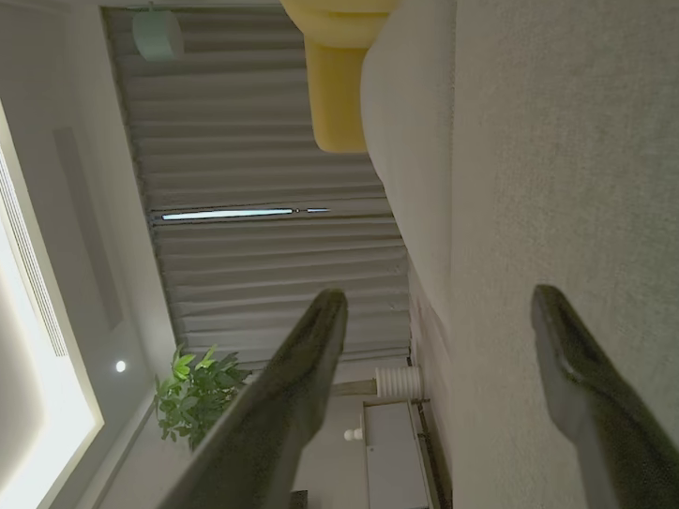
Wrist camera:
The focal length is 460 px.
- the surface at 82,206 / the surface at 605,484 distance: 4.0 m.
- the surface at 27,146 / the surface at 385,310 distance: 2.7 m.
- the surface at 136,9 / the surface at 17,490 distance: 3.1 m.
